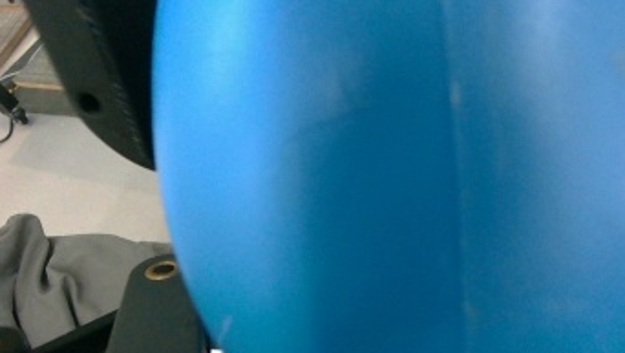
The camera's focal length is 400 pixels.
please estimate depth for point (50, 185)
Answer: ~1.241 m
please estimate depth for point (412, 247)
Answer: ~0.048 m
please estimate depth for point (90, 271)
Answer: ~0.388 m
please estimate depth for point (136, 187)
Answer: ~1.209 m
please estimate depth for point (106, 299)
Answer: ~0.376 m
